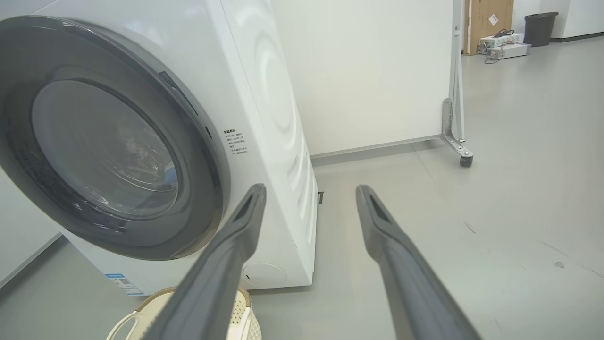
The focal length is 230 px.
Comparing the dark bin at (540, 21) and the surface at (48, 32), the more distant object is the dark bin at (540, 21).
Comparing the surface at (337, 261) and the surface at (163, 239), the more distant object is the surface at (337, 261).
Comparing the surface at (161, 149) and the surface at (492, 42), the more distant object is the surface at (492, 42).
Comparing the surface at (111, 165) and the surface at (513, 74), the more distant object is the surface at (513, 74).
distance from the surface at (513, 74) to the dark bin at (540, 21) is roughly 88.2 centimetres
